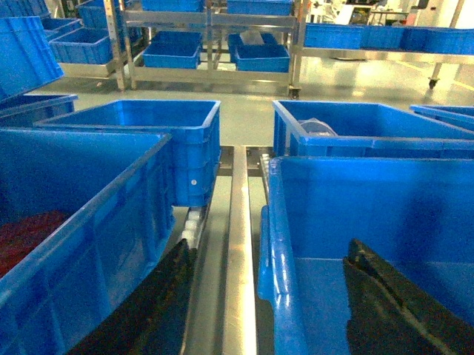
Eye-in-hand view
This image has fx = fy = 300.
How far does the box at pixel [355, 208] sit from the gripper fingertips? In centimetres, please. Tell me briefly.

Straight-line range from the fingertips to the box at pixel [355, 208]: 34.2 centimeters.

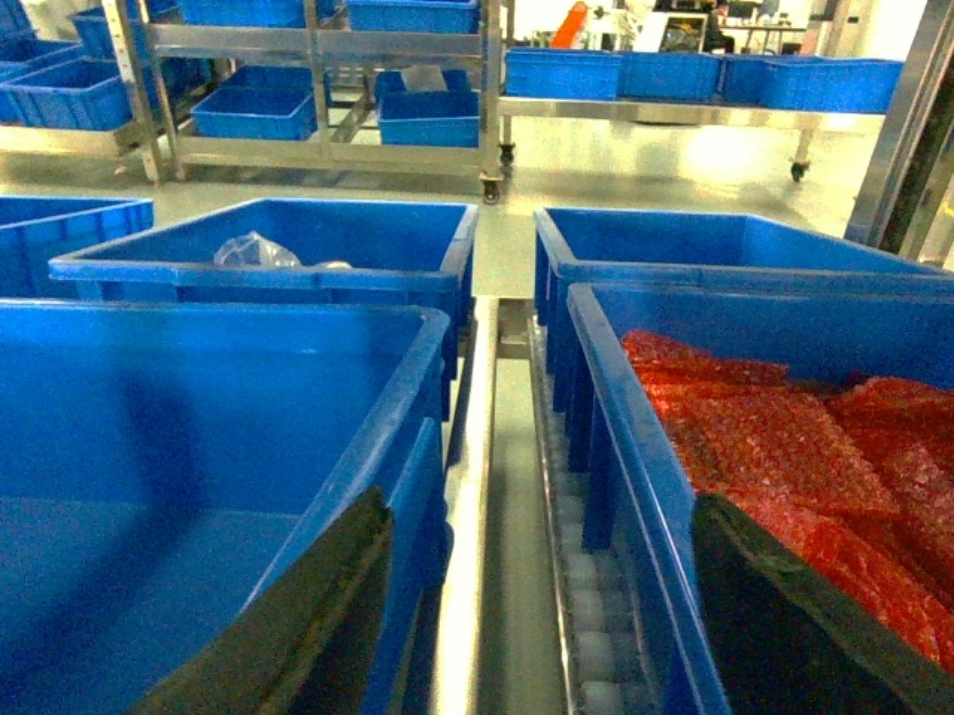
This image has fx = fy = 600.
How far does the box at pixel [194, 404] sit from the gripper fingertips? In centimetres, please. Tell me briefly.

Straight-line range from the fingertips to the box at pixel [194, 404]: 37.1 centimeters.

